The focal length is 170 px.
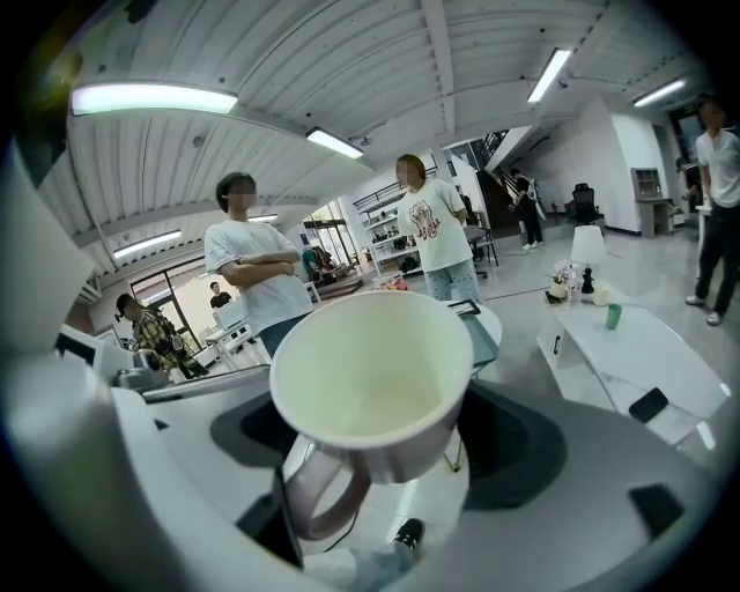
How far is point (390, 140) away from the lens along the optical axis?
2.736m

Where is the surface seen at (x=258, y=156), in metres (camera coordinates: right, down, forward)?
(-1.671, -1.991, 1.871)

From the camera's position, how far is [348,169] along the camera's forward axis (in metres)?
3.361

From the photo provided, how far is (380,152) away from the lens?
121.76 inches

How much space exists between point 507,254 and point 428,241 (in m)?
2.870

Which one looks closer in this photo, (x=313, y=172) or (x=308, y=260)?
(x=313, y=172)

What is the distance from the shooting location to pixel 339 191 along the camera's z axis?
4201 mm

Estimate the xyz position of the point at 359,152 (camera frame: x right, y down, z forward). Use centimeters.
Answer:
(-23.6, -226.2, 233.5)

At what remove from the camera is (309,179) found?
10.441 ft

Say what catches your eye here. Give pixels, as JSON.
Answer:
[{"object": "cup", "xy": [372, 376]}]

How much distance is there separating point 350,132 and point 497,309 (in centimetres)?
322.5

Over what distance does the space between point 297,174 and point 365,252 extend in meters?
2.747

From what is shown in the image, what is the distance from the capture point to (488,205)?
427.2 cm

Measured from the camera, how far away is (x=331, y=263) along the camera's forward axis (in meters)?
5.229

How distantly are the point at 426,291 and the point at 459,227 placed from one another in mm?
1790

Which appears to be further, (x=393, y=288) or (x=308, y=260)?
(x=308, y=260)

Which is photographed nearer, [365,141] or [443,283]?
[443,283]

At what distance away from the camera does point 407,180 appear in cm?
105.4
